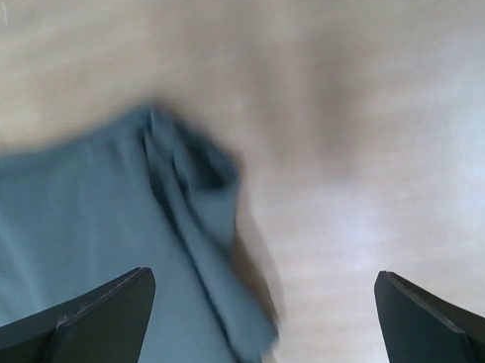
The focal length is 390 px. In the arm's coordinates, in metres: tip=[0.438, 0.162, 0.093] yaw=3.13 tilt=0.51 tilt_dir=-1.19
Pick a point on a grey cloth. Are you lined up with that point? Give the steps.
Grey cloth: pixel (52, 222)
Spot straight below the gripper: (291, 212)
Offset right in the picture: about -0.148 m
Offset up in the picture: about -0.016 m
Picture right, in the arm's axes = (cos(yaw), sin(yaw)) = (cos(3.13), sin(3.13)) = (-1.000, 0.012)
Picture up, in the arm's axes = (-sin(yaw), cos(yaw)) = (-0.012, -1.000)
Move = offset right * picture right + offset up * picture up = -0.148 * (-1.000, 0.012) + (-0.016) * (-0.012, -1.000) = (0.148, 0.014) m
New position = tip + move = (0.438, 0.162) + (0.148, 0.014) = (0.586, 0.176) m
Length of the move = sqrt(0.148^2 + 0.014^2) = 0.149 m
Lined up (within 0.02 m)? 0.149 >= 0.02, so no
